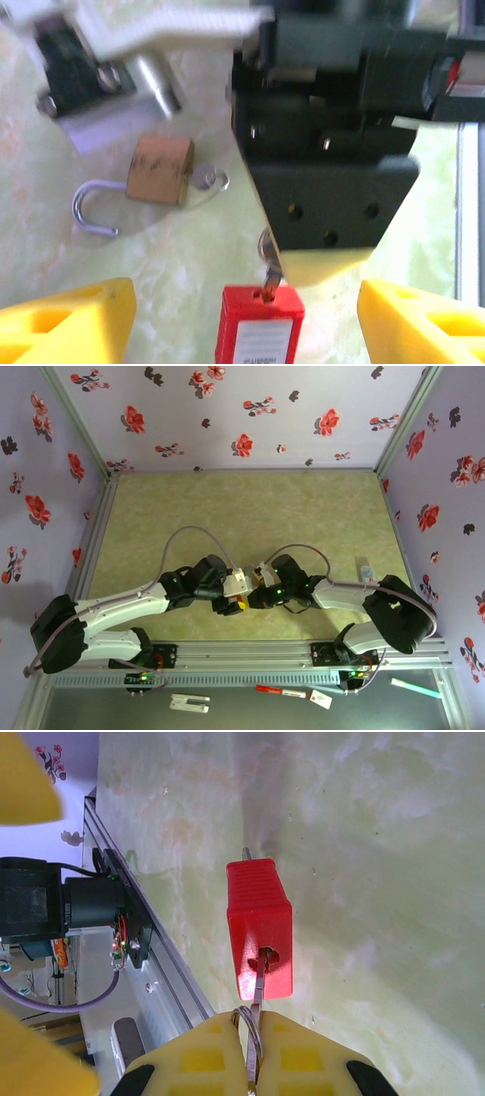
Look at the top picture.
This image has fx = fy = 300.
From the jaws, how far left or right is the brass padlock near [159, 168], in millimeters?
Close to 61mm left.
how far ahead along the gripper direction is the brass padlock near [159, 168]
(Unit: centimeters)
11.4cm.
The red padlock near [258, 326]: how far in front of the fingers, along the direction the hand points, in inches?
Around 0.8in to go.
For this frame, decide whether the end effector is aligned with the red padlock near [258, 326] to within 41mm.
no
